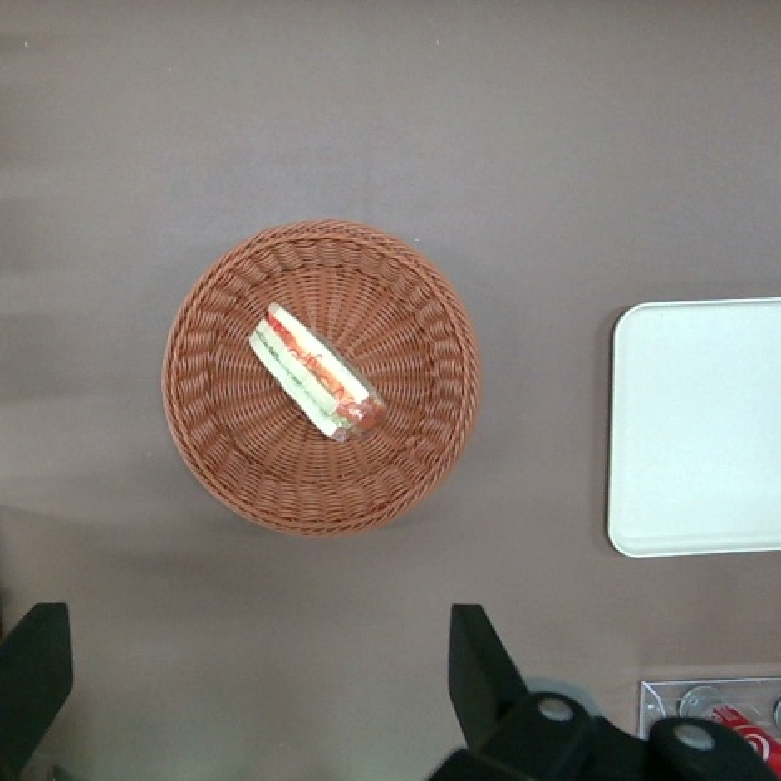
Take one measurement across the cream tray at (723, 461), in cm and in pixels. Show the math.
Actual size ≈ 25.5 cm
Endpoints: (723, 299), (723, 552)
Apparent size = 552 − 299 = 253 px
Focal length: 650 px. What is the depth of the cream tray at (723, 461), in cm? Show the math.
Depth = focal length × actual size ÷ apparent size = 650 × 25.5 ÷ 253 = 65.5 cm
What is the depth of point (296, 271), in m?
0.588
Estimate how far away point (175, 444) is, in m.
0.597
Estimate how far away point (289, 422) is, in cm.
61.6
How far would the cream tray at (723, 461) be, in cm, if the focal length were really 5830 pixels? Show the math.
Depth = focal length × actual size ÷ apparent size = 5830 × 25.5 ÷ 253 = 587.6 cm
